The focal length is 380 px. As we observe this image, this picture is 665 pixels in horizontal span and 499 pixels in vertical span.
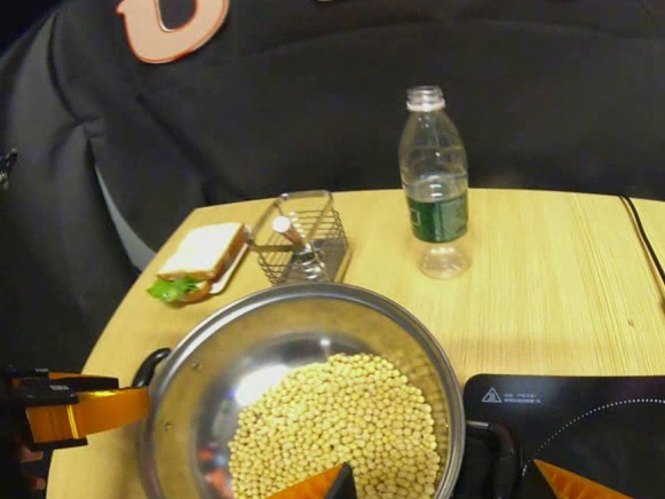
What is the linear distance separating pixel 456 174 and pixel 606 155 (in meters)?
0.332

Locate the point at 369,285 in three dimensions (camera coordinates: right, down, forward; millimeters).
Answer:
(42, 47, 417)

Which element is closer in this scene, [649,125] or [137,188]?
[649,125]

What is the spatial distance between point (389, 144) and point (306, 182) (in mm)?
183

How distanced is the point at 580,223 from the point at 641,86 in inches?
10.37

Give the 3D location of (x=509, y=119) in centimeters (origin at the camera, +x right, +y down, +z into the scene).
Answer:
(24.0, -23.0, 46.7)

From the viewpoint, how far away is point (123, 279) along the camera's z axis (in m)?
0.845

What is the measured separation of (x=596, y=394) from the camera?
0.189 meters

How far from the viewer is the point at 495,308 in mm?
338

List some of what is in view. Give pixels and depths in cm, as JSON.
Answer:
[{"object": "light wooden table", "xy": [571, 292], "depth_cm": 32.2}, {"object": "pot", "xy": [295, 350], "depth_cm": 30.2}]

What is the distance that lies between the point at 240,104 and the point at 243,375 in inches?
19.93

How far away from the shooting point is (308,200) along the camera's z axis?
1.451 ft

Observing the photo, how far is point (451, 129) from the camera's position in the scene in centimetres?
29.6

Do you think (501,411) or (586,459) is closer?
(586,459)

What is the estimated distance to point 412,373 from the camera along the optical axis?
0.236m

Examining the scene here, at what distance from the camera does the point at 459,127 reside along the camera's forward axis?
0.508m

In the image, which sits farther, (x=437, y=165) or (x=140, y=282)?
(x=140, y=282)

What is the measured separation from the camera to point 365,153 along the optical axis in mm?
600
